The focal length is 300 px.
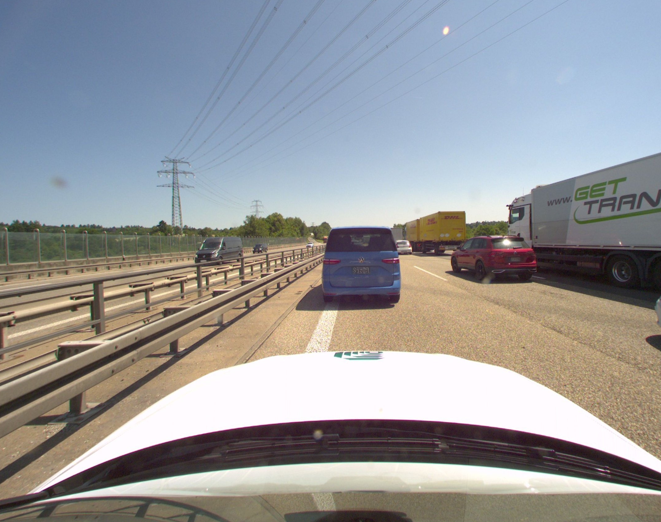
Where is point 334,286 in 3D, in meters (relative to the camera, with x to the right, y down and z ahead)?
(0.14, 0.56, 6.88)

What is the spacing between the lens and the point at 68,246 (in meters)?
26.9

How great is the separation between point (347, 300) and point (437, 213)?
2278cm

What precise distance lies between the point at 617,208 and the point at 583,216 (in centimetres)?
131

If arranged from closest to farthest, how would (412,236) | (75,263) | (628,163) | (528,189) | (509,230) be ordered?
1. (628,163)
2. (528,189)
3. (509,230)
4. (75,263)
5. (412,236)

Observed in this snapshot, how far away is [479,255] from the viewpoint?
10.6m

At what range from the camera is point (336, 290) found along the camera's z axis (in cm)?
682

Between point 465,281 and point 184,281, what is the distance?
29.0 feet

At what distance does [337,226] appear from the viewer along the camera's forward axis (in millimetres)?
7345

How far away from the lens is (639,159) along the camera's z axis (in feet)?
24.0

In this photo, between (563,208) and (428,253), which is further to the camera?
(428,253)

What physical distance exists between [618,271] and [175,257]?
1635 inches

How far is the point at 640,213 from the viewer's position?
294 inches

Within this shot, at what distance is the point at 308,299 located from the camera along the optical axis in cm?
801

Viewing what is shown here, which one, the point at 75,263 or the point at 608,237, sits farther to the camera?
the point at 75,263

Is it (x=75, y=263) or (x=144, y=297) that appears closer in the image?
(x=144, y=297)

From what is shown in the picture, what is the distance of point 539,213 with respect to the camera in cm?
1178

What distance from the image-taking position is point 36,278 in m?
23.5

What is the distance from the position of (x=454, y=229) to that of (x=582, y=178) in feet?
56.9

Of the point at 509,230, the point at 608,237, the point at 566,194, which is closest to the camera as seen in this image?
the point at 608,237

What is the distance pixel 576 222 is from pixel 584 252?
63.7 inches

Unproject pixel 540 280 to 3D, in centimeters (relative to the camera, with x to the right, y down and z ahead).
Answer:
(753, 68, 1017)

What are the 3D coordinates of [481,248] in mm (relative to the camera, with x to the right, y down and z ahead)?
(5586, -458, 10556)
